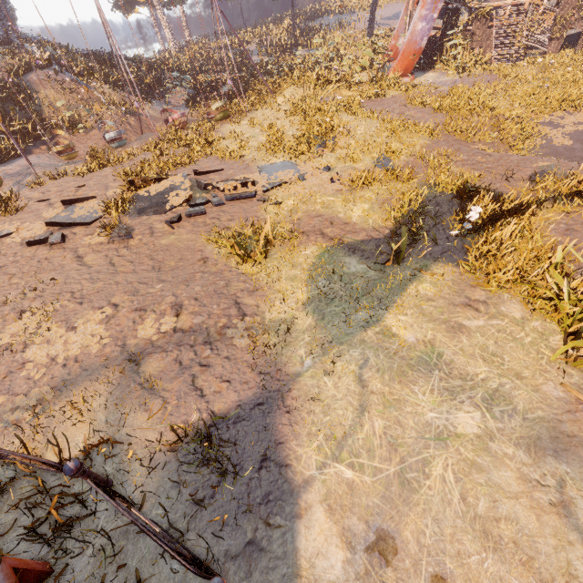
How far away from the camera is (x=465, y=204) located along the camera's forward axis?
7.11m

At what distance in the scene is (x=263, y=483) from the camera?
3.56 meters

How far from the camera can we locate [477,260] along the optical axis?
19.7 ft

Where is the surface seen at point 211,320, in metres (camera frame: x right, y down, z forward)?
(-1.51, 0.54, 5.51)

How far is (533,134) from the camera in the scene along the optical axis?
11977 millimetres

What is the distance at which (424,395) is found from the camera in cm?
407

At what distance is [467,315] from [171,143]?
49.8 feet

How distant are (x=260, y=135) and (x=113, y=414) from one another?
1453 cm

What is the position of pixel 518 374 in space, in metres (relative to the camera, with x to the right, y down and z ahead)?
(3.25, 1.19, 4.17)

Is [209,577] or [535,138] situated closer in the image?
[209,577]

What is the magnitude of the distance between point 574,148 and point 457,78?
37.7 ft

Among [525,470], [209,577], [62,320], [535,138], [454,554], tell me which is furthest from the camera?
[535,138]

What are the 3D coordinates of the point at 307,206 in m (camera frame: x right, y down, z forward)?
(0.47, -2.52, 8.61)

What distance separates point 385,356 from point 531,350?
85.5 inches

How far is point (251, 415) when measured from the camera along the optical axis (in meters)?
4.04

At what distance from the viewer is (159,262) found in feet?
24.9

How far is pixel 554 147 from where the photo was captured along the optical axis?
10859mm

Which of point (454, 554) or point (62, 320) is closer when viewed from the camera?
point (454, 554)

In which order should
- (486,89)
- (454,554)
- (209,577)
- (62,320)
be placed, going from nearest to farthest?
(209,577) < (454,554) < (62,320) < (486,89)

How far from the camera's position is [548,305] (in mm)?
4762

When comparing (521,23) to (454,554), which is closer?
(454,554)

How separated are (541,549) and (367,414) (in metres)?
2.01

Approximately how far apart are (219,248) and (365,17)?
49.3 meters
